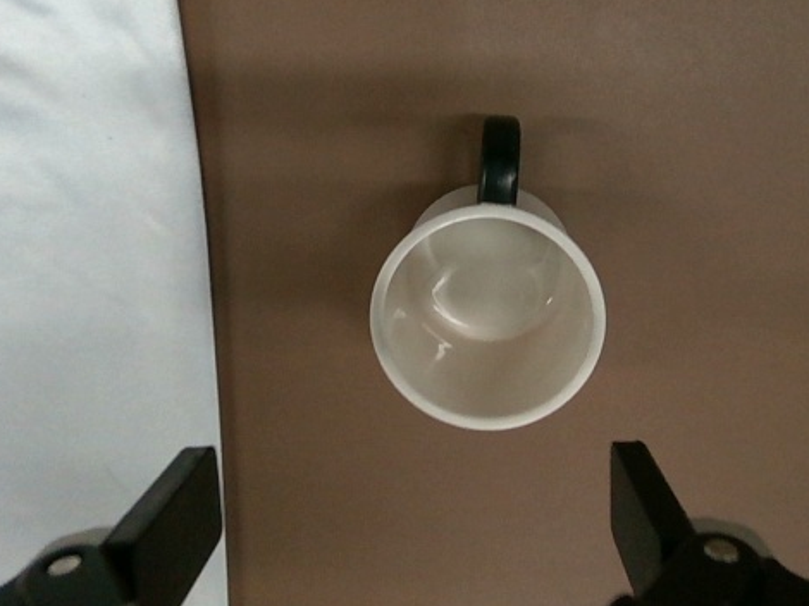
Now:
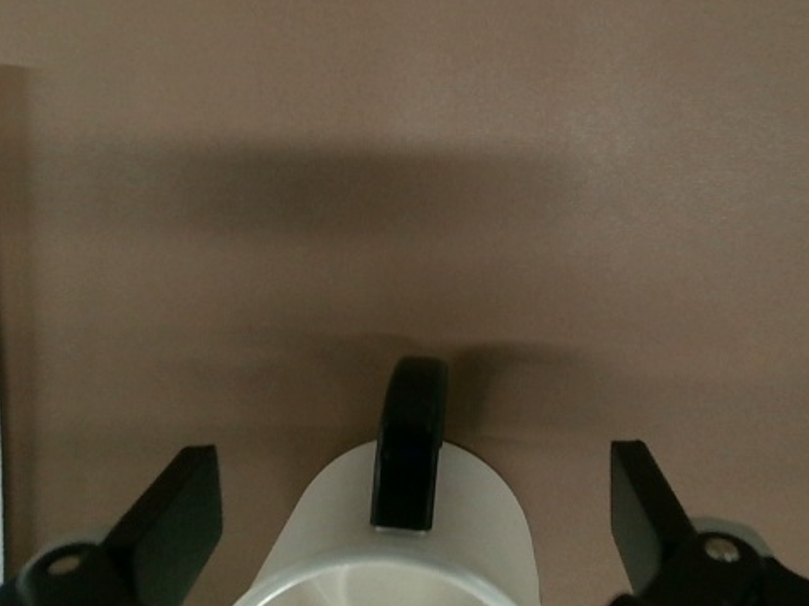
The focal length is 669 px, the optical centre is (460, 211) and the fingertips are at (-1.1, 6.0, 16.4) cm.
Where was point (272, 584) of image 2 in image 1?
[407, 242]
